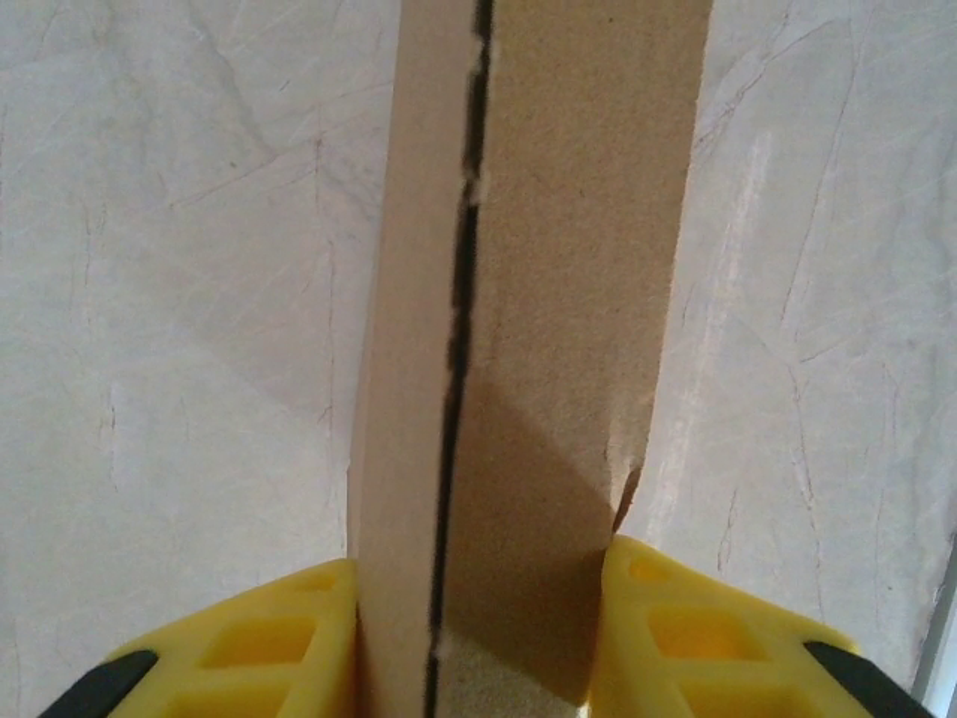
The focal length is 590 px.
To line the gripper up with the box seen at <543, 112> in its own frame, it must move 7 centimeters up.
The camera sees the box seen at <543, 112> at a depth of 7 centimeters.
